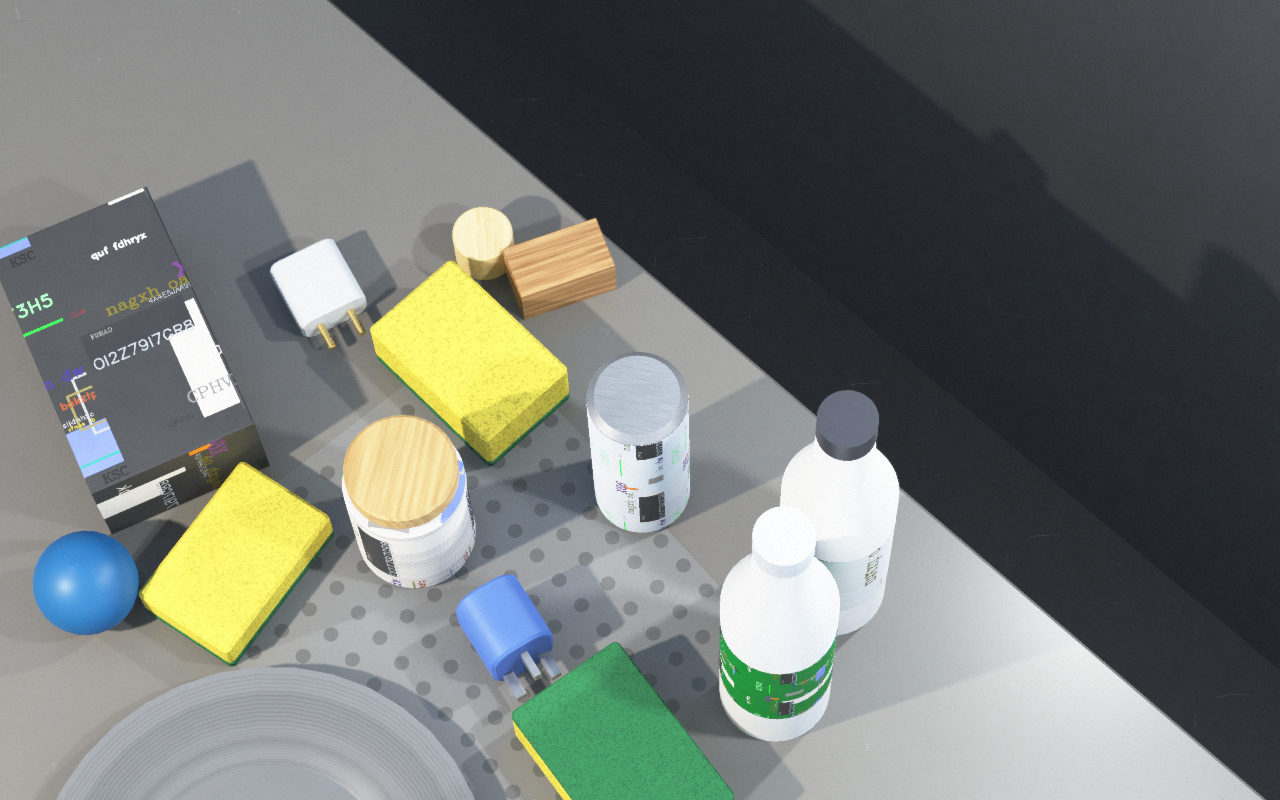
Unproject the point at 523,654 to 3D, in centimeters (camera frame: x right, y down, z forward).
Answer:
(-6.2, 13.6, 158.4)

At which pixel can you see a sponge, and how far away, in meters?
(470,362), 1.647 meters

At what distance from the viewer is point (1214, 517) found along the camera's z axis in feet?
7.18

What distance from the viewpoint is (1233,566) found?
87.63 inches

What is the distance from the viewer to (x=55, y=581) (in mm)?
1585

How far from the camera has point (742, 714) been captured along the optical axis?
1572 millimetres

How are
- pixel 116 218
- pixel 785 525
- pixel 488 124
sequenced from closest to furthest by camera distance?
1. pixel 785 525
2. pixel 116 218
3. pixel 488 124

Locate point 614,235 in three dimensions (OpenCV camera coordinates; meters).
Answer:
(-0.021, -0.137, 2.467)

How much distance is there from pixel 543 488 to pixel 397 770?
18.3 centimetres

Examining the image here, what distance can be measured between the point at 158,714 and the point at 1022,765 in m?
0.47

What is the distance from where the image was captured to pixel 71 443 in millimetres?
1608

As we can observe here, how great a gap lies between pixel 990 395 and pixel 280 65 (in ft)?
2.55

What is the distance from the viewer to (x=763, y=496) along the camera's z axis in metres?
1.65

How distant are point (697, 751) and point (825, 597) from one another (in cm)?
14.7

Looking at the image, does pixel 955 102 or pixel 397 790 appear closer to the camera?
pixel 397 790

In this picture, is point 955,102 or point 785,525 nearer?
point 785,525

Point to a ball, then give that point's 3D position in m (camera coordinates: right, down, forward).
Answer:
(85, 582), at (-0.297, 0.098, 1.584)

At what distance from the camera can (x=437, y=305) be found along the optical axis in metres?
1.66

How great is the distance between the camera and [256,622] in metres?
1.61
